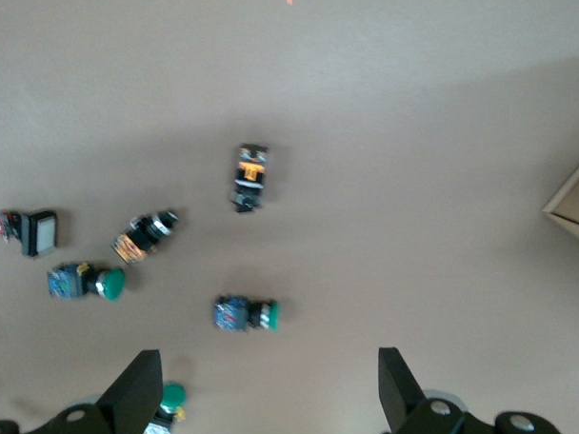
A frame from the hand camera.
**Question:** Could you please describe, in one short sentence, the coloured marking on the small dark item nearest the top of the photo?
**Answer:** It has a yellow-orange patch across its dark body.

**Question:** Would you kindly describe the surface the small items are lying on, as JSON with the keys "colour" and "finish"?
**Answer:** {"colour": "light grey", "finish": "plain and smooth"}

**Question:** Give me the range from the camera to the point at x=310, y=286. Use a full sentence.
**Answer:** Judging by eye, the point at x=310, y=286 is 0.472 meters from the camera.

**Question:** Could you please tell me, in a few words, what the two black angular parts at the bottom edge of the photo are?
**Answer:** The gripper's fingers

